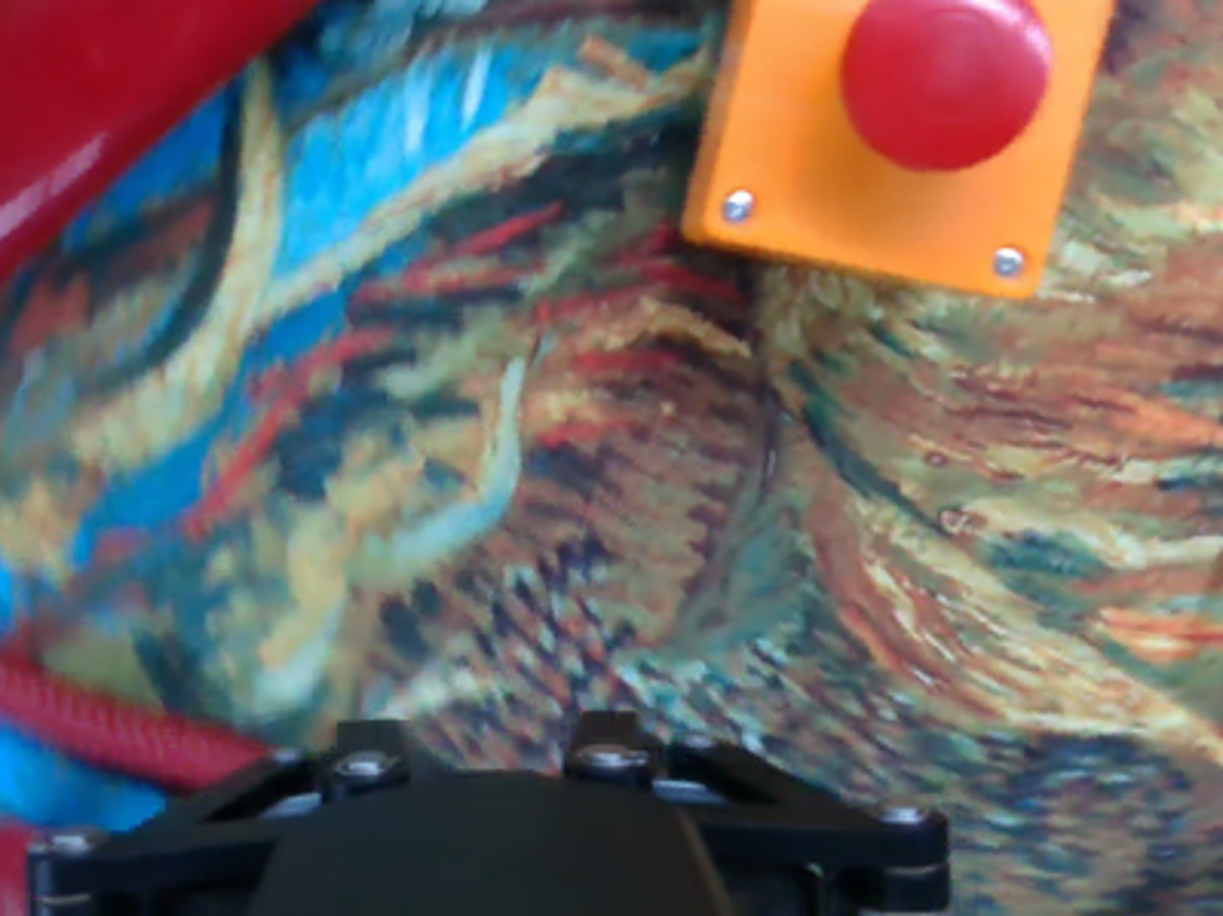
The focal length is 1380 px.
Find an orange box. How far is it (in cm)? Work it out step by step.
Location: (801, 197)
Opposite edges: (727, 43), (1079, 128)
Span in pixels = √((1079 − 727)² + (128 − 43)²) = 362 px
Physical span ≈ 7.5 cm
Depth = focal length × physical span / span in pixels = 1380 × 7.5 / 362 = 28.6 cm
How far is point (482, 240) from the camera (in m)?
0.353
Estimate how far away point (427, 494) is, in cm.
35.8
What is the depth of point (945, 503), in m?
0.361
